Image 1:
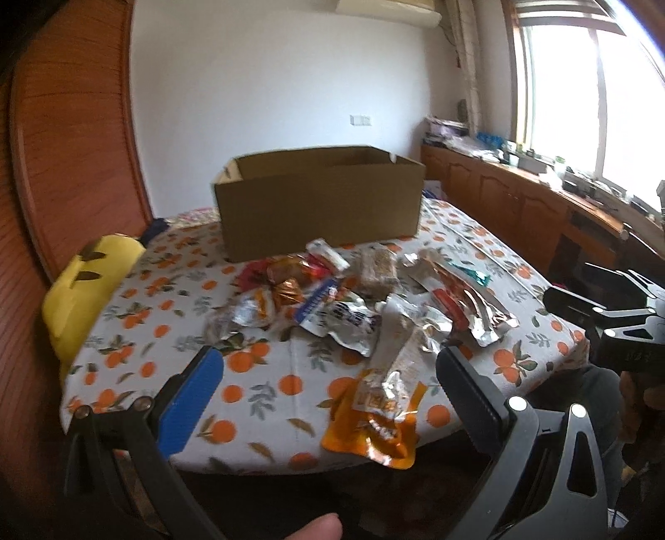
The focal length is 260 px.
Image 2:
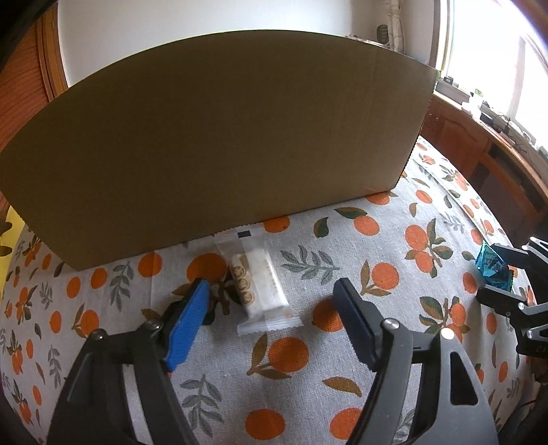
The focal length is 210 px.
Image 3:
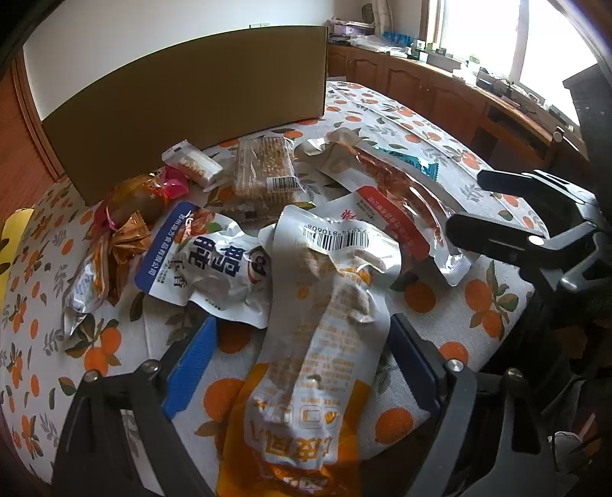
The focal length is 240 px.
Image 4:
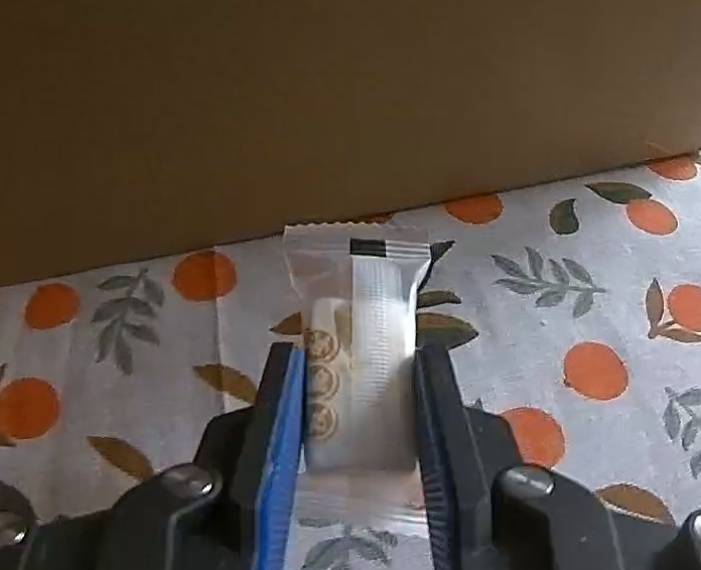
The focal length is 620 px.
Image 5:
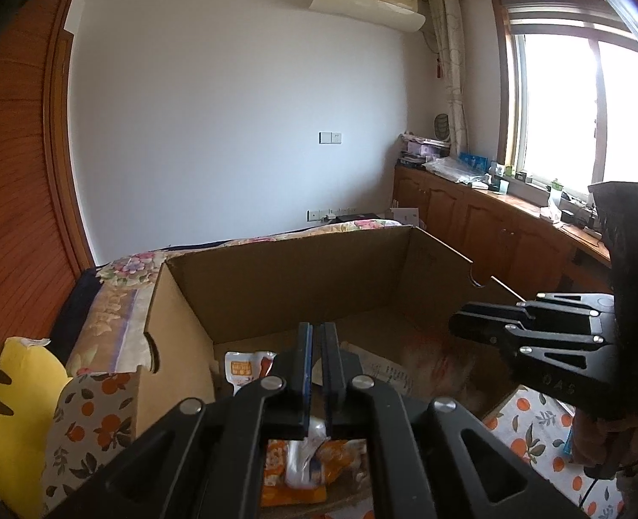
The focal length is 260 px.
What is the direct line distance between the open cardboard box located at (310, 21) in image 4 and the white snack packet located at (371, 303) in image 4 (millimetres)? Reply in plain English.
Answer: I get 72 mm.
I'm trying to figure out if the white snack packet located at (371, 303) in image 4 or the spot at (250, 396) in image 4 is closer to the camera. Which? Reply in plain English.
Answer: The white snack packet located at (371, 303) in image 4, it seems.
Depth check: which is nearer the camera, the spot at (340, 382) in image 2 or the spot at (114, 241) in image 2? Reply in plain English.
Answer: The spot at (340, 382) in image 2 is closest.
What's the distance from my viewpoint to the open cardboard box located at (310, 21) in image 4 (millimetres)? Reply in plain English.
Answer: Somewhere near 143 mm.
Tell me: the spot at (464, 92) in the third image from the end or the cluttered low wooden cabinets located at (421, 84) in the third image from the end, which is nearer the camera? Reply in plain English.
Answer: Closer: the spot at (464, 92) in the third image from the end
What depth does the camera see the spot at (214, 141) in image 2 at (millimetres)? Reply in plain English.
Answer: I'd estimate 89 mm.
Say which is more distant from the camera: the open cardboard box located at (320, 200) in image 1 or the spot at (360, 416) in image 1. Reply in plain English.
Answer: The open cardboard box located at (320, 200) in image 1 is more distant.
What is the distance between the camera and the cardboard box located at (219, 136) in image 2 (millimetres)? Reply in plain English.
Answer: Estimated at 88 mm.
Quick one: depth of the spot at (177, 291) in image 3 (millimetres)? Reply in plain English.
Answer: Looks like 122 mm.
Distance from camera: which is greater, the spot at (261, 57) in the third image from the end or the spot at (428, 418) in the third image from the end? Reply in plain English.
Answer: The spot at (261, 57) in the third image from the end is more distant.
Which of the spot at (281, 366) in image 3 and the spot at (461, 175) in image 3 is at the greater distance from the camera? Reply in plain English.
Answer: The spot at (461, 175) in image 3, I'd say.
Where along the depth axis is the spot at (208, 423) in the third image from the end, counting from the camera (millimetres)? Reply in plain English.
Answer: 86 mm, roughly.
